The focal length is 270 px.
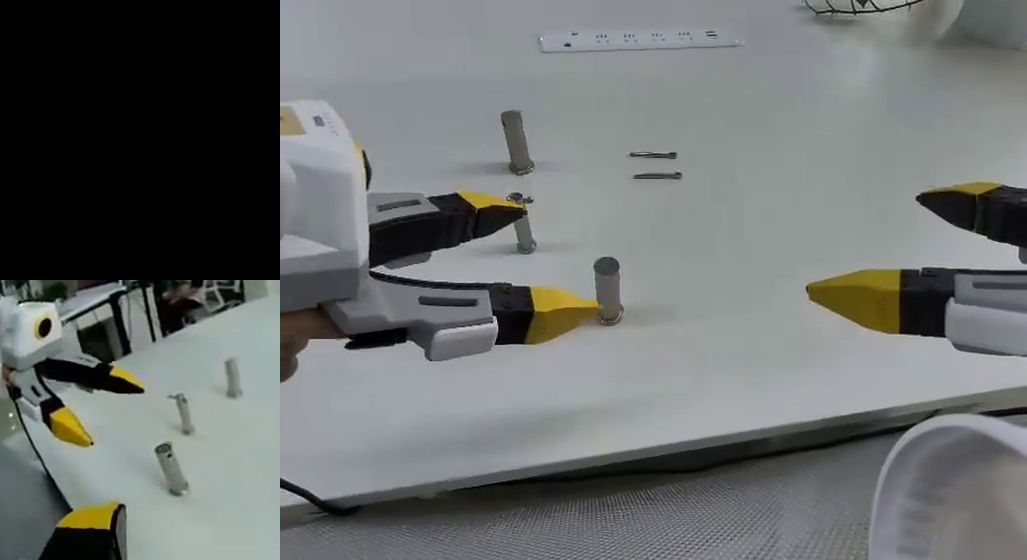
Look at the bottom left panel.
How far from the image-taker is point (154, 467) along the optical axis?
37.0 cm

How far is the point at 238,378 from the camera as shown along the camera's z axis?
0.436 meters

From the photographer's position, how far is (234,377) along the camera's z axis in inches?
17.05

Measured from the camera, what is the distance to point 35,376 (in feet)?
0.991

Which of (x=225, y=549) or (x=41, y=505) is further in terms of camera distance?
(x=41, y=505)

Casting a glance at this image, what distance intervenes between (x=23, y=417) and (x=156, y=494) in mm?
453

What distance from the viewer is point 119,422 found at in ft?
1.623

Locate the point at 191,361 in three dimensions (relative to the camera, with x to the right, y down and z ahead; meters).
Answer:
(0.119, -0.136, 0.628)

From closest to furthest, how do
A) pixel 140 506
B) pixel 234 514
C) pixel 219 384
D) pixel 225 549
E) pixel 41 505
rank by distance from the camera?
pixel 225 549 < pixel 234 514 < pixel 140 506 < pixel 41 505 < pixel 219 384

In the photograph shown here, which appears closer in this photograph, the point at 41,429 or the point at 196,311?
the point at 41,429

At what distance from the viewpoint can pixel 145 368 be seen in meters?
0.672

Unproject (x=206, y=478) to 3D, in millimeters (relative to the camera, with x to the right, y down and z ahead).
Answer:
(78, 71, 324)

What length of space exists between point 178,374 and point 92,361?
0.927 feet

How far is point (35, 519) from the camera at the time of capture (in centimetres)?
33.1

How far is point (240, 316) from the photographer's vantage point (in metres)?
0.849

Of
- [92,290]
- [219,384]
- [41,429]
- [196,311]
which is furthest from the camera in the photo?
[196,311]

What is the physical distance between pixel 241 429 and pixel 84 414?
320mm

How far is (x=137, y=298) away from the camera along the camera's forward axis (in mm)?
2226

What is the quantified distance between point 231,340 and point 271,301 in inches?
18.95

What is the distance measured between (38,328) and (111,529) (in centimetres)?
25.9

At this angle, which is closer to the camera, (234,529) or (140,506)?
(234,529)

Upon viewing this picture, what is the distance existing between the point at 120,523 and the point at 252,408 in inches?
14.08

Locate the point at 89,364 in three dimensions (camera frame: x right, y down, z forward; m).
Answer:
(-0.066, -0.067, 0.343)
